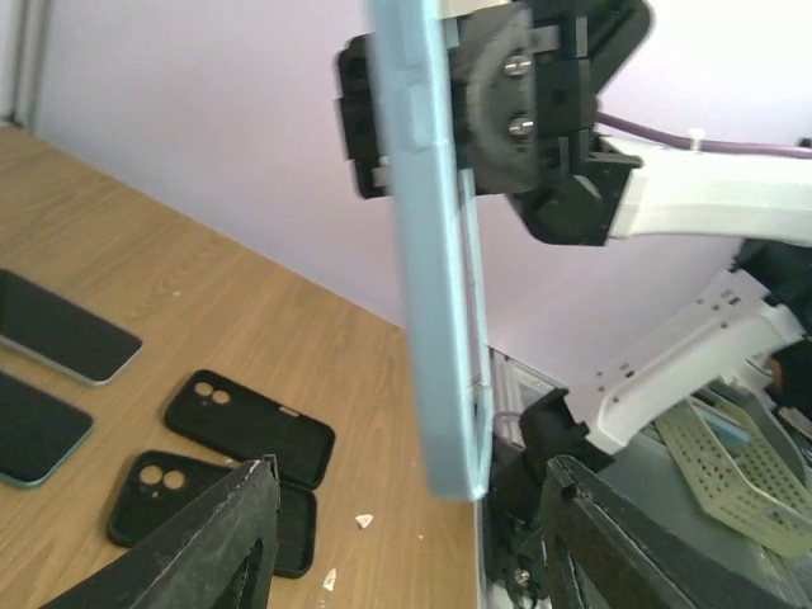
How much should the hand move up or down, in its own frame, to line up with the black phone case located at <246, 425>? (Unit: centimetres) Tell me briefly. Move the gripper 22.3 centimetres down.
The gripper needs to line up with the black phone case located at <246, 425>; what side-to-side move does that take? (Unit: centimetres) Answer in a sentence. The side-to-side move that centers the gripper on the black phone case located at <246, 425> is 14.7 centimetres left.
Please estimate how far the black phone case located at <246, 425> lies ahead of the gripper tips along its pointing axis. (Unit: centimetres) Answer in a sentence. Along the gripper's pointing direction, the black phone case located at <246, 425> lies ahead of the fingertips by 29.8 centimetres.
